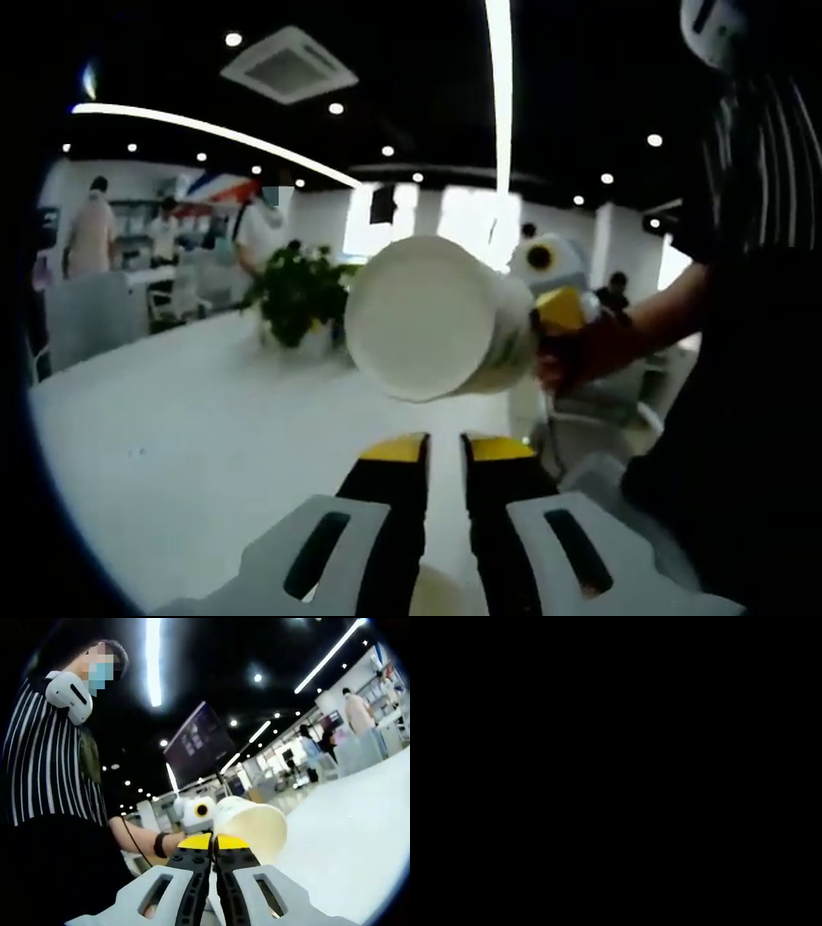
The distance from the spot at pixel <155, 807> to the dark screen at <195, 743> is 5.7 m.
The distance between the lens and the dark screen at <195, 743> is 0.8 m.
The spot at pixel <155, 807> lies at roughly 5.7 m from the camera.
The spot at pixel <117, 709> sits 1.7 m from the camera.
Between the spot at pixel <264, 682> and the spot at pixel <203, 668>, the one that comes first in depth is the spot at pixel <203, 668>.
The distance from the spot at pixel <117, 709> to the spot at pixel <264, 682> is 3.1 m.
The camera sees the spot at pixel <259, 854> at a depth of 0.1 m.
